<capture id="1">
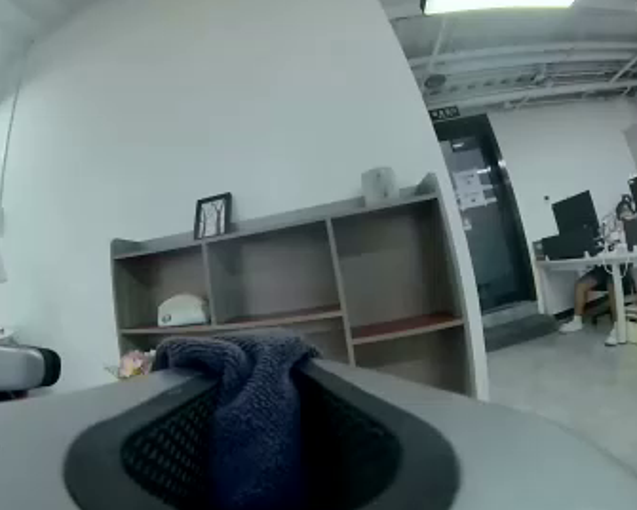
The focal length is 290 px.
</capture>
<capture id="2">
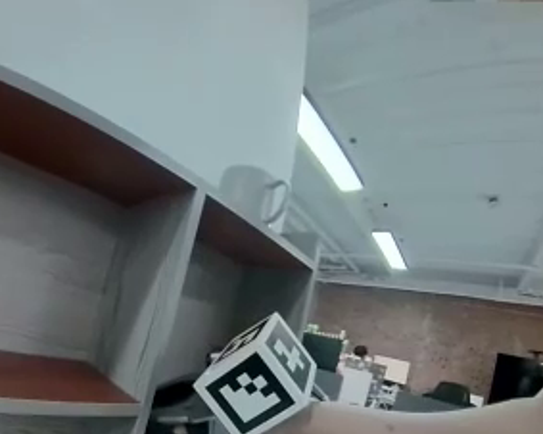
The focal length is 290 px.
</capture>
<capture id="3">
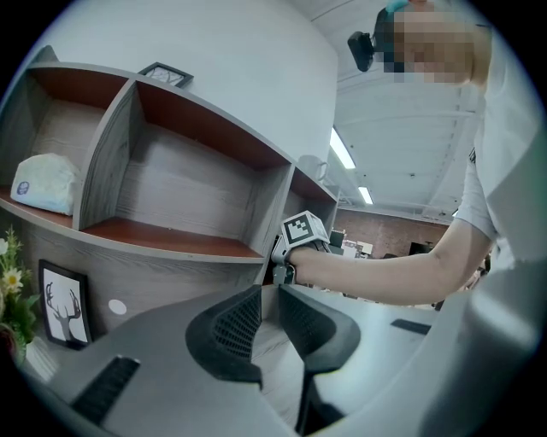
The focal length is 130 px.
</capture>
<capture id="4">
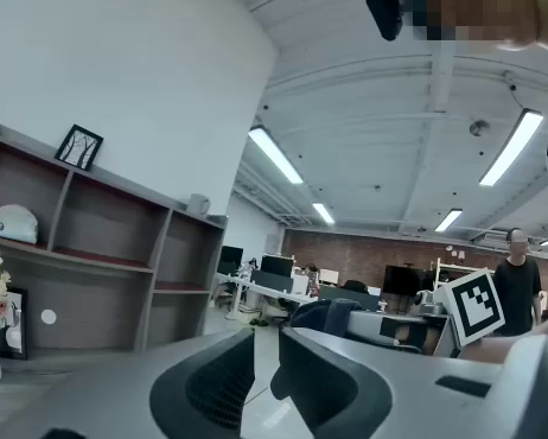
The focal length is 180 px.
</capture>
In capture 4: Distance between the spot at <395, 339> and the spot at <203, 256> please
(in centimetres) 76.9
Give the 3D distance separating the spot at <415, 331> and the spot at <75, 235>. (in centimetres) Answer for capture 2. 512.4
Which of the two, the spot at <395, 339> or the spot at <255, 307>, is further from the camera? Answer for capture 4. spot at <255, 307>
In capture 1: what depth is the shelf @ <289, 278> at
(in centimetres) 78.7
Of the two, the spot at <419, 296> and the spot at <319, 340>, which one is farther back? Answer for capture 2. spot at <419, 296>
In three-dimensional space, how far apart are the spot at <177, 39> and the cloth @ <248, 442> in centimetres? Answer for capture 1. 129.5
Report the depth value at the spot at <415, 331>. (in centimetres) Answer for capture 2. 439.5
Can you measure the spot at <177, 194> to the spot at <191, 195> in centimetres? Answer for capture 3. 3.2
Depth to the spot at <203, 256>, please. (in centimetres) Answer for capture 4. 76.4
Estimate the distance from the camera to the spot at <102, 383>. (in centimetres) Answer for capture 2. 20.6
